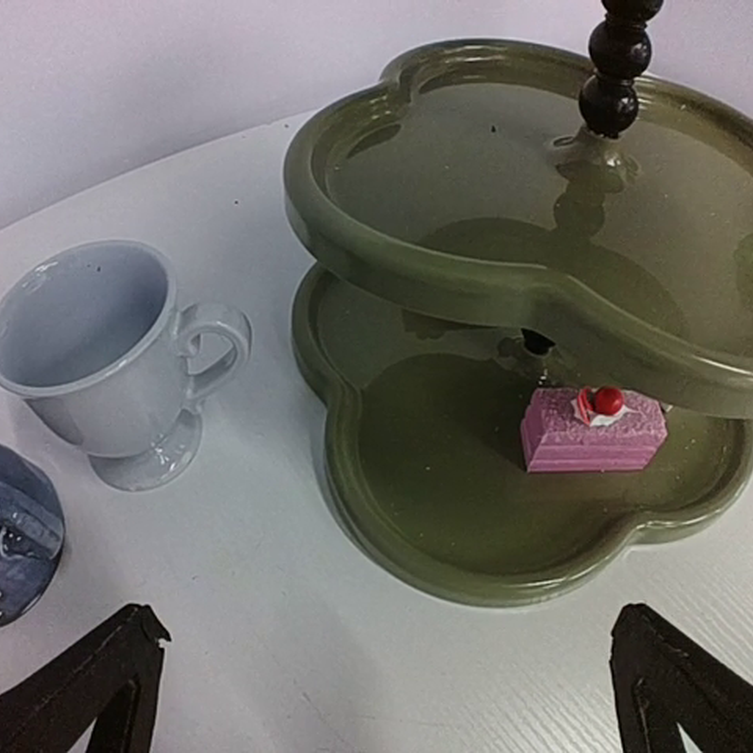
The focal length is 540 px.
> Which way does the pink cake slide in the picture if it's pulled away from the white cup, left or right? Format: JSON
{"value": "right"}
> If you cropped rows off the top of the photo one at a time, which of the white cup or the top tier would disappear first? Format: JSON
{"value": "the top tier"}
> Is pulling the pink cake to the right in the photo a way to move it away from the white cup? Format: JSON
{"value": "yes"}
